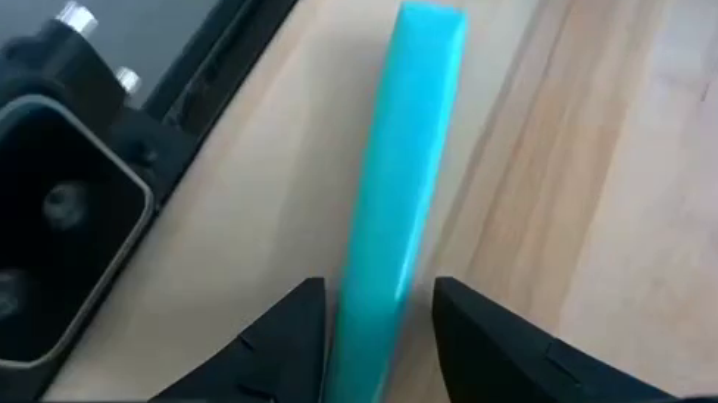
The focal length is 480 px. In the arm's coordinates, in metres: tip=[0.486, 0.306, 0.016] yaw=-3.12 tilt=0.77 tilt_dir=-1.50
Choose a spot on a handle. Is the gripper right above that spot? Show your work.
Handle: pixel (392, 211)
Where the gripper would land: (391, 304)
Gap right in the image: about 0.000 m
Gap up in the image: about 0.017 m
Image right, in the arm's axes = (cos(yaw), sin(yaw)) = (cos(-3.12), sin(-3.12)) = (-1.000, -0.022)
Image up, in the arm's axes = (-sin(yaw), cos(yaw)) = (0.022, -1.000)
Move = gap right * image right + gap up * image up = 0.000 * (-1.000, -0.022) + 0.017 * (0.022, -1.000) = (0.000, -0.017) m
Goal = tip + move = (0.486, 0.306) + (0.000, -0.017) = (0.486, 0.289) m
Distance to move = sqrt(0.000^2 + (-0.017)^2) = 0.017 m
Lined up (within 0.02 m)? 0.017 < 0.02, so yes
